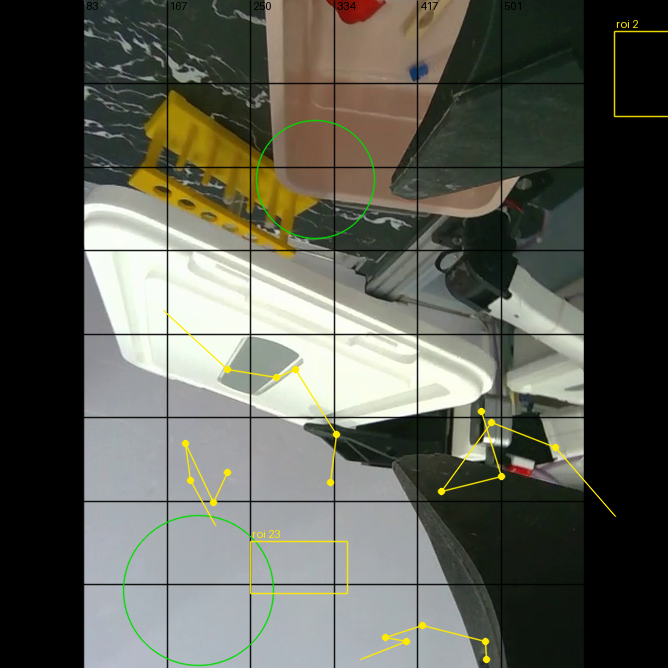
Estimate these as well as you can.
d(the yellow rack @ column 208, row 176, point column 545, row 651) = 55.1 centimetres
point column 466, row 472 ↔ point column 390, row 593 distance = 72.7 centimetres
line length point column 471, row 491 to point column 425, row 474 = 1.6 centimetres
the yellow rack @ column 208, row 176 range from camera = 53.0 centimetres
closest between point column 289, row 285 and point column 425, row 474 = Point column 425, row 474
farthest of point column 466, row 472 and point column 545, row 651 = Point column 466, row 472
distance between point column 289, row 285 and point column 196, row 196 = 40.6 centimetres
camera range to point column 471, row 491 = 11.3 centimetres
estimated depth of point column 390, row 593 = 74.2 centimetres
